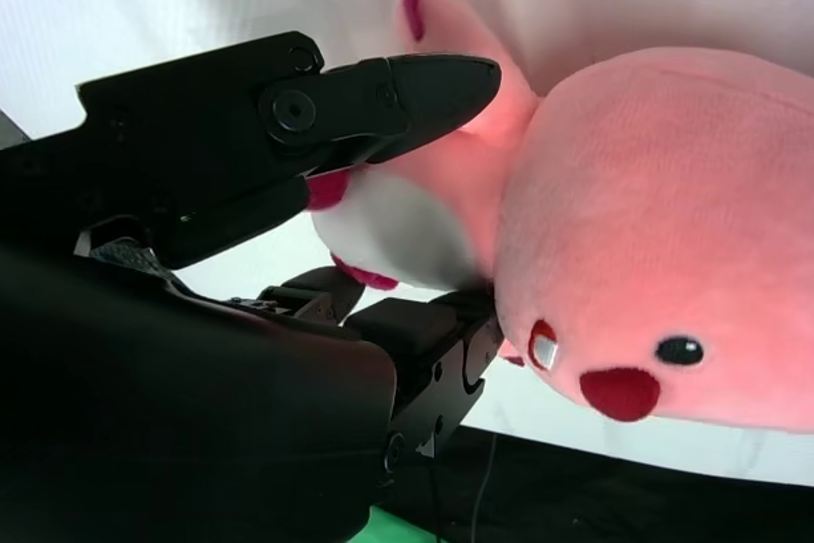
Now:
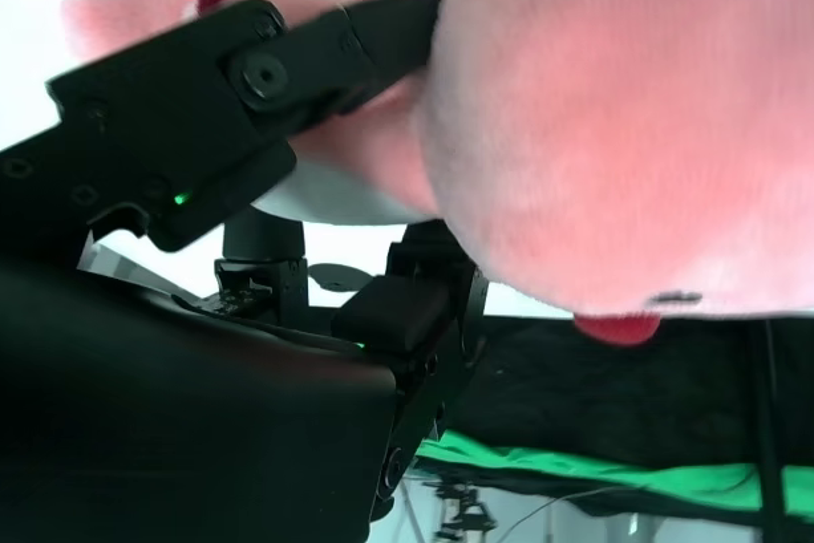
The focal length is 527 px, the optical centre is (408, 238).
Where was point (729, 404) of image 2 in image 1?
out of view
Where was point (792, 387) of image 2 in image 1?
out of view
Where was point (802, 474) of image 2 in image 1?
out of view
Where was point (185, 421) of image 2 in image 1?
on the gripper
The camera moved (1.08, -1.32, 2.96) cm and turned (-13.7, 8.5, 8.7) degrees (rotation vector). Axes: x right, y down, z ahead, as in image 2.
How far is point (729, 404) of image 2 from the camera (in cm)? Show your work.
Same point in image 1: out of view, so can't triangulate
Depth: about 58.9 cm
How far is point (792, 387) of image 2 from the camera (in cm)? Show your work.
Same point in image 1: out of view, so can't triangulate
Depth: about 55.6 cm
